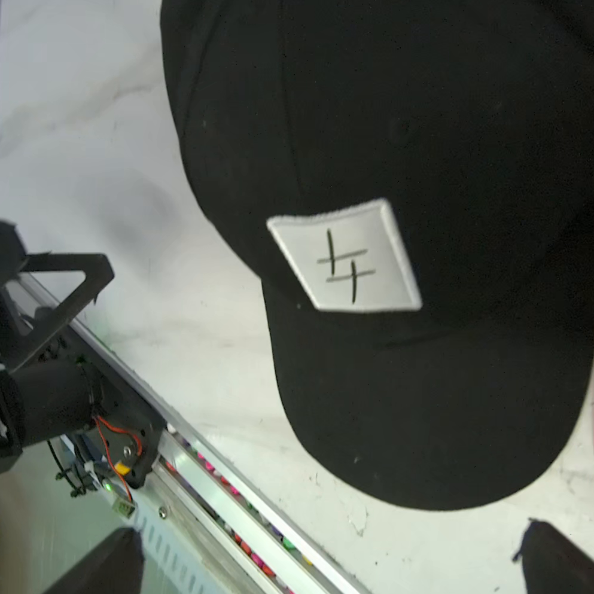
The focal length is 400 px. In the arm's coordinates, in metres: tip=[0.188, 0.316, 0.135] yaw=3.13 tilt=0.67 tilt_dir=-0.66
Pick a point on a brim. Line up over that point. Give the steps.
Brim: at (439, 421)
Where the gripper would land: (458, 415)
Gap right in the picture ≈ -0.009 m
Gap up in the picture ≈ -0.004 m
Picture right, in the arm's axes = (cos(yaw), sin(yaw)) = (cos(3.13), sin(3.13)) = (-1.000, 0.012)
Picture up, in the arm's axes = (-sin(yaw), cos(yaw)) = (-0.012, -1.000)
Move = gap right * picture right + gap up * picture up = -0.009 * (-1.000, 0.012) + (-0.004) * (-0.012, -1.000) = (0.009, 0.004) m
Goal = tip + move = (0.188, 0.316) + (0.009, 0.004) = (0.197, 0.320) m
Distance to move = sqrt(0.009^2 + 0.004^2) = 0.010 m
Lined up already (within 0.02 m)? 0.010 < 0.02, so yes
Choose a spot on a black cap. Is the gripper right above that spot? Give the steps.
Black cap: at (384, 77)
Where the gripper would land: (458, 415)
Gap right in the picture ≈ -0.010 m
Gap up in the picture ≈ 0.121 m
Picture right, in the arm's axes = (cos(yaw), sin(yaw)) = (cos(3.13), sin(3.13)) = (-1.000, 0.012)
Picture up, in the arm's axes = (-sin(yaw), cos(yaw)) = (-0.012, -1.000)
Move = gap right * picture right + gap up * picture up = -0.010 * (-1.000, 0.012) + 0.121 * (-0.012, -1.000) = (0.009, -0.121) m
Goal = tip + move = (0.188, 0.316) + (0.009, -0.121) = (0.197, 0.195) m
Distance to move = sqrt(0.009^2 + (-0.121)^2) = 0.121 m
Lined up (within 0.02 m)? 0.121 >= 0.02, so no
